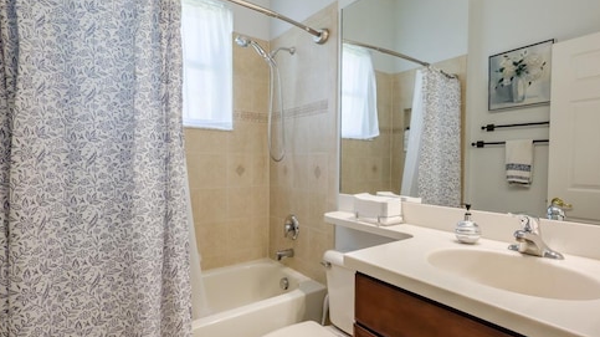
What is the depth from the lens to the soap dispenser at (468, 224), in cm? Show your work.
Opposite edges: (467, 203), (467, 244)
Physical size parallel to the image plane: about 13.8 cm
Size in pixels = 244 - 203 = 41 px
Focal length: about 300 px
Distance from the camera = focal length * physical size / size in pixels = 300 * 13.8 / 41 = 101.0 cm
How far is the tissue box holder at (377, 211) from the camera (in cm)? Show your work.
Opposite edges: (353, 208), (402, 211)
Physical size parallel to the image plane: about 21.9 cm
Size in pixels = sqrt((402 - 353)^2 + (211 - 208)^2) = 49 px
Distance from the camera = focal length * physical size / size in pixels = 300 * 21.9 / 49 = 134.1 cm
